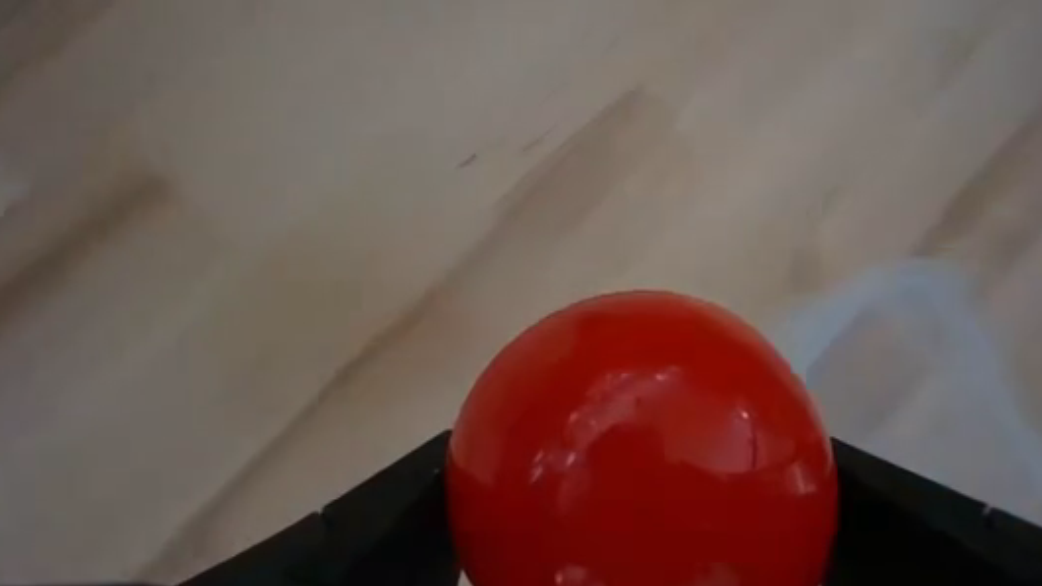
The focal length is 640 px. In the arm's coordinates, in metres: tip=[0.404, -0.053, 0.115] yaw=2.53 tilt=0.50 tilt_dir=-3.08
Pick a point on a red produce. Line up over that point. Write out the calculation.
Red produce: pixel (641, 484)
Spot straight below the gripper: (633, 468)
Offset right in the image: about -0.016 m
Offset up in the image: about 0.006 m, after correcting for the viewing angle (in raw pixels, the point is below the landing spot)
Image right, in the arm's axes = (cos(yaw), sin(yaw)) = (cos(2.53), sin(2.53)) = (-0.819, 0.574)
Image up, in the arm's axes = (-sin(yaw), cos(yaw)) = (-0.574, -0.819)
Move = offset right * image right + offset up * image up = -0.016 * (-0.819, 0.574) + 0.006 * (-0.574, -0.819) = (0.010, -0.014) m
Target = tip + move = (0.404, -0.053) + (0.010, -0.014) = (0.414, -0.067) m
Length of the move = sqrt(0.010^2 + (-0.014)^2) = 0.017 m
Lined up before the move (within 0.02 m)? 0.017 < 0.02, so yes
